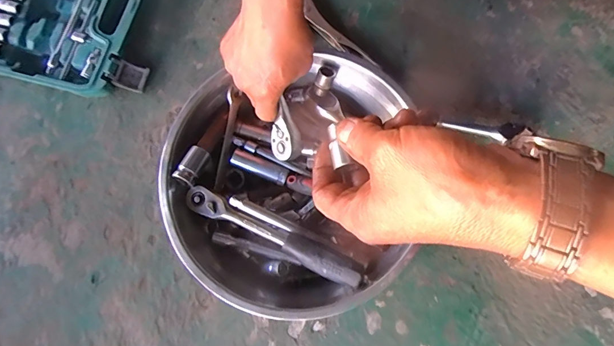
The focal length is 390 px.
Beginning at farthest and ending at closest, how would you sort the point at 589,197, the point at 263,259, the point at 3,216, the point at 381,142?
the point at 3,216
the point at 263,259
the point at 381,142
the point at 589,197

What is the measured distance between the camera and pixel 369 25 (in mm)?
507

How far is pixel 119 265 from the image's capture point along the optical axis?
458mm

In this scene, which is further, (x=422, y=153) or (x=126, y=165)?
(x=126, y=165)

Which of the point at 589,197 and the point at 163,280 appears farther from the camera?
the point at 163,280

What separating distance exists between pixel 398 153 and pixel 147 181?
0.38 metres

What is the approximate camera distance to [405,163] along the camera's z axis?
0.18 m

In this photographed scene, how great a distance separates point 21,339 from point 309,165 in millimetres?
372

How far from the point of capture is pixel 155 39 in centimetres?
51.5

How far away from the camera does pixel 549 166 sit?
6.44 inches

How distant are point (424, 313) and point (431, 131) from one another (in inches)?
11.94

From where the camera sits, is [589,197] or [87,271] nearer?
[589,197]

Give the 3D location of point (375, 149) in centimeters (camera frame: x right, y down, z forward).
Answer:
(3.4, -1.2, 19.4)

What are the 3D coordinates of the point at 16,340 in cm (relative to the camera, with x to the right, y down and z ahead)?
(-32.1, 18.5, 44.1)

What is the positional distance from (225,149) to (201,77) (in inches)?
5.02

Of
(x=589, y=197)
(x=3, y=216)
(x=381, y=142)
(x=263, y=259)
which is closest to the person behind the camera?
(x=589, y=197)

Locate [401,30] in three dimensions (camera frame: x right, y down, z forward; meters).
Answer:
(0.120, -0.180, 0.499)

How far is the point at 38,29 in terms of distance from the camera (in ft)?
1.64

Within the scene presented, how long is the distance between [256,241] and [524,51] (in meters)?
0.41

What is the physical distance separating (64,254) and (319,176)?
37.4cm

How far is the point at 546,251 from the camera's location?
0.493 ft

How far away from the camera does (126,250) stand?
46.2 cm

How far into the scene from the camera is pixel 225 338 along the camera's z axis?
1.408ft
